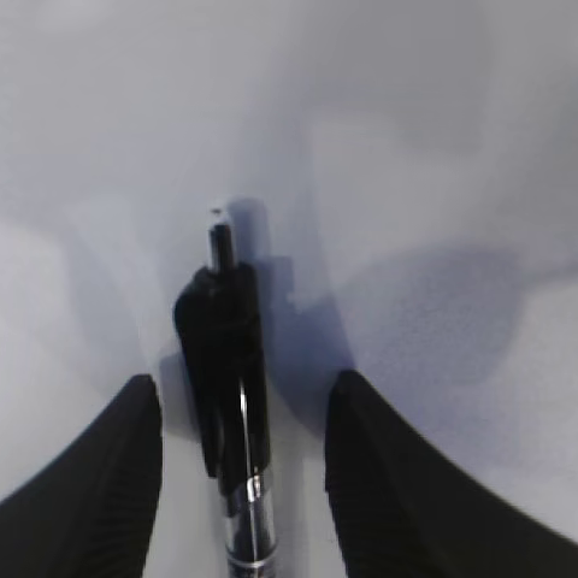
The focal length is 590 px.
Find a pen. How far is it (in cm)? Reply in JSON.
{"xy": [216, 310], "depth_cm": 10.6}
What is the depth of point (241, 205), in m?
0.106
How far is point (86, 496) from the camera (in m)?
0.075
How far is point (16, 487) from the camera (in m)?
0.141
